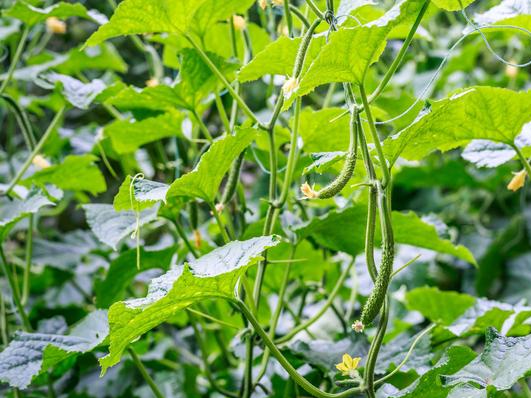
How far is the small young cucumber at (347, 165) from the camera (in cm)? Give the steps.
Edge pixels: (358, 111), (319, 198)
True size ≈ 11.2 cm
Size in pixels = √((358 - 319)² + (198 - 111)²) = 95 px
Focal length ≈ 1670 px
Depth = focal length · true size / size in pixels = 1670 · 11.2 / 95 = 196.9 cm
